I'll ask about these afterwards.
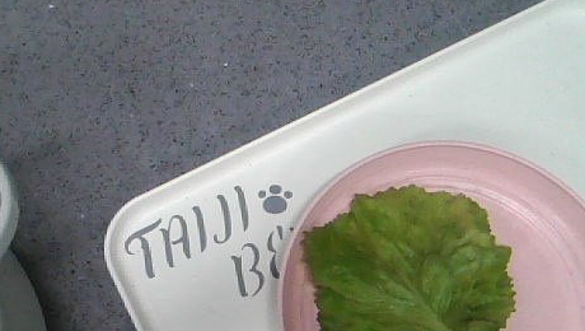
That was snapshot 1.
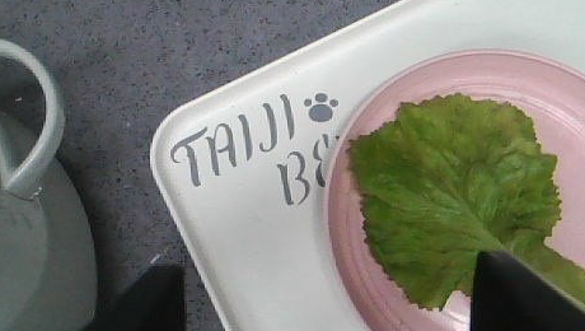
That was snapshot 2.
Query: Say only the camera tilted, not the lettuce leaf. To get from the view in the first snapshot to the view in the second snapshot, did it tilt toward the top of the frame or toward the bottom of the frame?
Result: toward the bottom of the frame
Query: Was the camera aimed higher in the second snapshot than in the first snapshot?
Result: no
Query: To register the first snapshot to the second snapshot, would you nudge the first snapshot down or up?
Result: up
